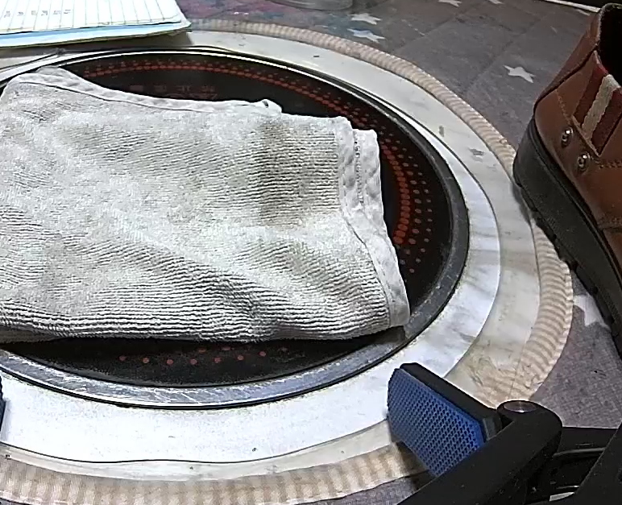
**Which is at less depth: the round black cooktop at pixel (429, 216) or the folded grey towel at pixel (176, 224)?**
I'd say the folded grey towel.

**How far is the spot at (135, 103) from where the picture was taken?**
The depth is 23.8cm.

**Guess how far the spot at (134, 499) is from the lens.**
About 12.4cm.

